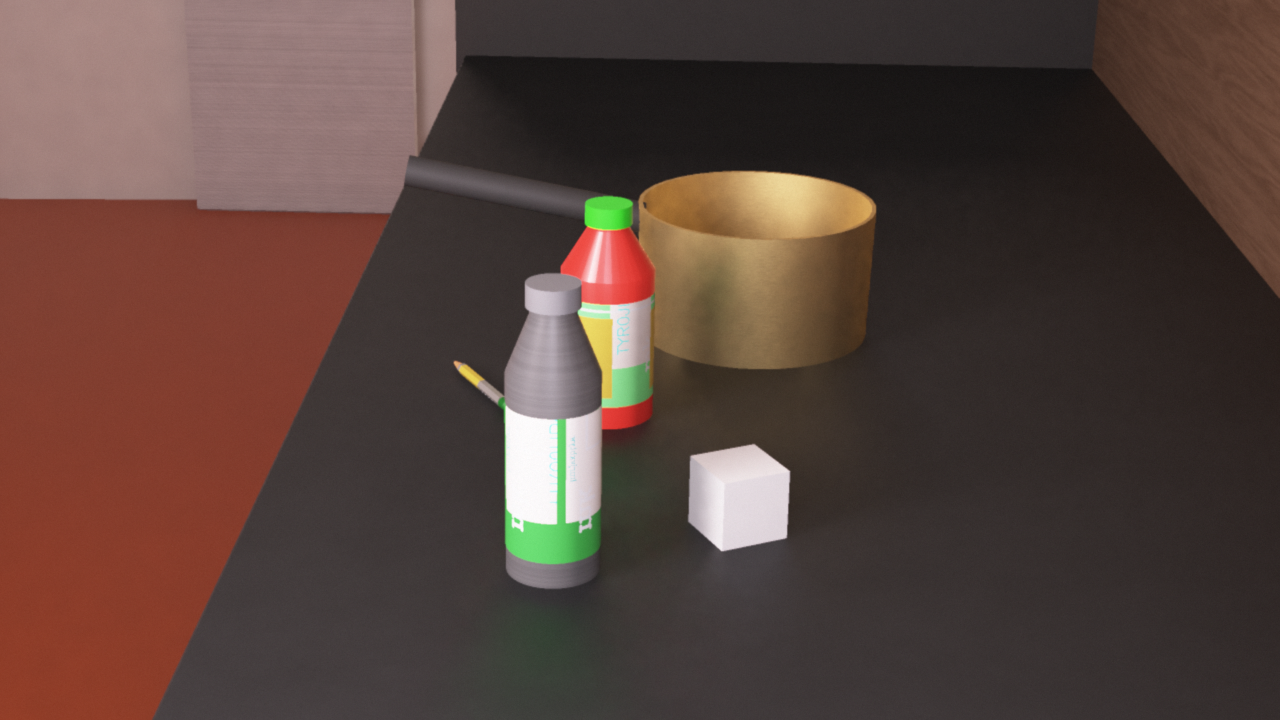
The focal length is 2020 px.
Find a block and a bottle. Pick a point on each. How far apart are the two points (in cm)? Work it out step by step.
Block: pixel (738, 497), depth ≈ 113.4 cm
Bottle: pixel (553, 441), depth ≈ 106.5 cm
Offset in the image plane ≈ 10.6 cm
Depth offset = 113.4 - 106.5 = 6.9 cm
Total distance = √(offset in the image plane² + depth offset²) = √(10.6² + 6.9²) = 12.6 cm
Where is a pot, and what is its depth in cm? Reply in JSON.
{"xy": [725, 276], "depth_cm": 138.4}
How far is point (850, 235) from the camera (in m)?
1.396
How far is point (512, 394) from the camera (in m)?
1.067
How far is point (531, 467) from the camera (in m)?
1.073
